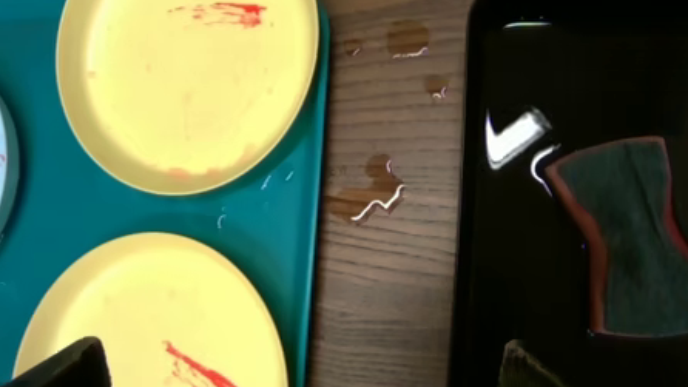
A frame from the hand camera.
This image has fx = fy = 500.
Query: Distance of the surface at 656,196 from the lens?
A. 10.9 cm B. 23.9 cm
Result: B.
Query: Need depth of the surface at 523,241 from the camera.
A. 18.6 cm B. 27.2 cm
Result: B.
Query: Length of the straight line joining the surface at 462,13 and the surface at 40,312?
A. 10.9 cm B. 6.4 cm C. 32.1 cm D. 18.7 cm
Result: C.
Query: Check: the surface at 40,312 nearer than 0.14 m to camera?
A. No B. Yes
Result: A.
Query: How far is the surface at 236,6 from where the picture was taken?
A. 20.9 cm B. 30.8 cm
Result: B.
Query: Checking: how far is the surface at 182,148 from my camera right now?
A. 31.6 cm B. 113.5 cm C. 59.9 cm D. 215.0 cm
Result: A.
